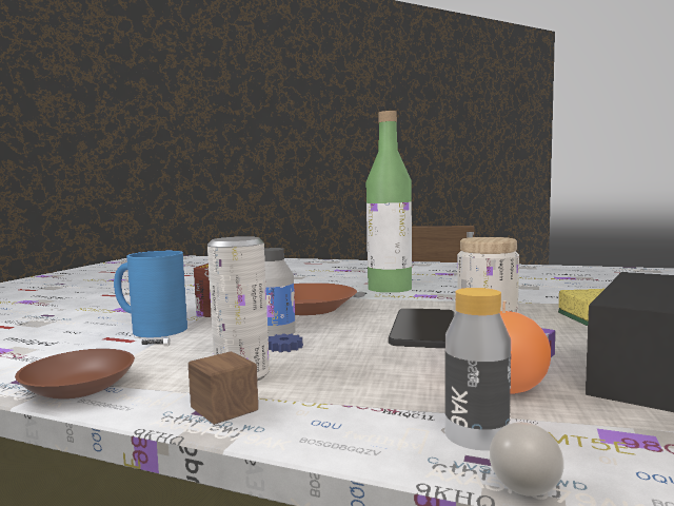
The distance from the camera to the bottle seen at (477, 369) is 35.0 cm.
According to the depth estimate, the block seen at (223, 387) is 39.6 cm from the camera.
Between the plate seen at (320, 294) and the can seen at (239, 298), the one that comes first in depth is the can.
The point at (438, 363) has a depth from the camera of 52.9 cm.
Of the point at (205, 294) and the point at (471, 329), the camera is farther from the point at (205, 294).
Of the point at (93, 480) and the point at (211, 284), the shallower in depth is the point at (211, 284).
